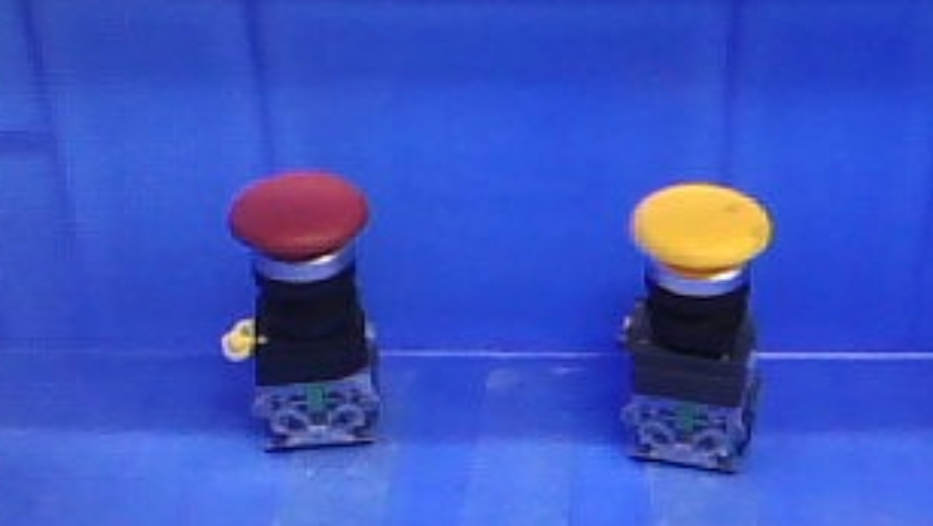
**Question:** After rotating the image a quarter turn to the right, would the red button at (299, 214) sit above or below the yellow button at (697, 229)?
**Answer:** above

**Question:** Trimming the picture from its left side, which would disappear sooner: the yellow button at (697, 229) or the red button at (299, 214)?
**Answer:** the red button

